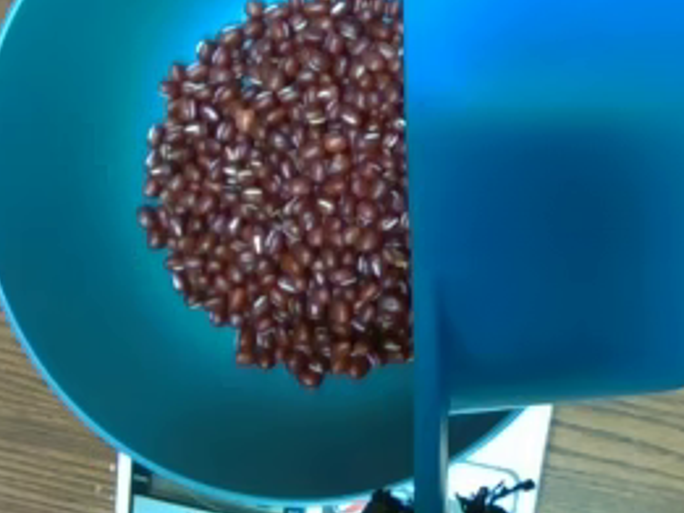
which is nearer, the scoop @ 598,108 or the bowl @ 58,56 scoop
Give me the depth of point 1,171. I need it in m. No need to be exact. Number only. 0.24
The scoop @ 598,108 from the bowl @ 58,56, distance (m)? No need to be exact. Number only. 0.19
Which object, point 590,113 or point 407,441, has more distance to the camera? point 407,441
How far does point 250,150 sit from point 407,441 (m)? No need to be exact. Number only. 0.10
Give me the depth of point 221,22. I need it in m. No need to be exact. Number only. 0.27
